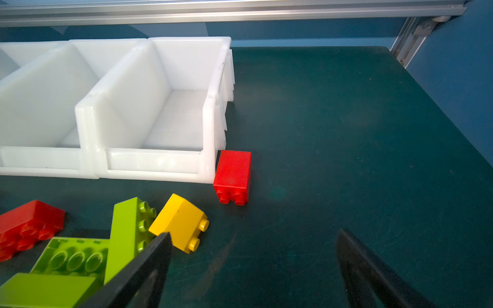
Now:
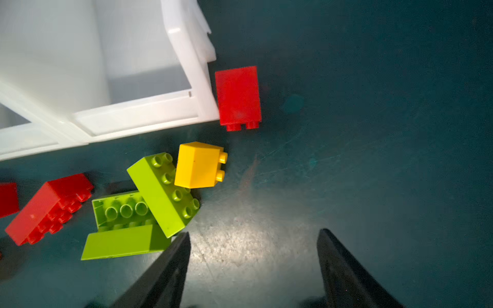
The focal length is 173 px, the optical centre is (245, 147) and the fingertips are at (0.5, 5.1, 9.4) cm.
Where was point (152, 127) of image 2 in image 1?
[157, 175]
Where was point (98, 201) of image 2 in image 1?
[57, 240]
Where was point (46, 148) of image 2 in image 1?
[65, 171]
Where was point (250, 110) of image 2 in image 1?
[240, 179]
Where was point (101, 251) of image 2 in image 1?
[13, 298]
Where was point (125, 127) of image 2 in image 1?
[138, 169]
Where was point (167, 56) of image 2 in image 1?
[192, 141]
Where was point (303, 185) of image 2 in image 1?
[279, 283]
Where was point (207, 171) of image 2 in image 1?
[183, 230]
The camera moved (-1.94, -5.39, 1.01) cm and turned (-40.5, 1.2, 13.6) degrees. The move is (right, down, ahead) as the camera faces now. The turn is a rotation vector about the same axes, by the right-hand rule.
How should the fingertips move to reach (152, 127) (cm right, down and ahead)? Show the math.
In image 1: (157, 175)
Lens distortion: small
With the camera's turn undone = (157, 175) rotated by (40.5, -1.2, -13.6) degrees = (137, 68)
Parallax in y = 68 − 127 = -59 px
Pixels from centre = 68 − 147 = -79 px
Depth = (focal length × move down − pixels from centre × move ahead) / parallax = (173 × (-5.39) − (-79) × 1.01) / (-59) = (-932.47 − (-79.79)) / (-59) = -852.68 / (-59) = 14.5 cm
Right of the camera = (x − centre x) × depth / focal length = (152 − 245) × 14.5 / 173 = -7.8 cm
Down from the camera = (y − centre y) × depth / focal length = (127 − 147) × 14.5 / 173 = -1.7 cm
Offset = (right, down, depth) − fingertips = (-7.8, -1.7, 14.5) − (0.5, 5.1, 9.4) = (-8.3, -6.8, 5.1) cm
Between the fingers? no
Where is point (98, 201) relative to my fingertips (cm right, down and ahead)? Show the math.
In image 1: (57, 240)
Lens distortion: small
With the camera's turn undone = (57, 240) rotated by (40.5, -1.2, -13.6) degrees = (91, 146)
Parallax in y = 146 − 201 = -55 px
Pixels from centre = 146 − 147 = -1 px
Depth = (focal length × move down − pixels from centre × move ahead) / parallax = (173 × (-5.39) − (-1) × 1.01) / (-55) = (-932.47 − (-1.01)) / (-55) = -931.46 / (-55) = 16.9 cm
Right of the camera ≈ -14.4 cm
Down from the camera ≈ 5.0 cm
Offset = (right, down, depth) − fingertips = (-14.4, 5.0, 16.9) − (0.5, 5.1, 9.4) = (-14.9, -0.1, 7.5) cm
Between the fingers? no
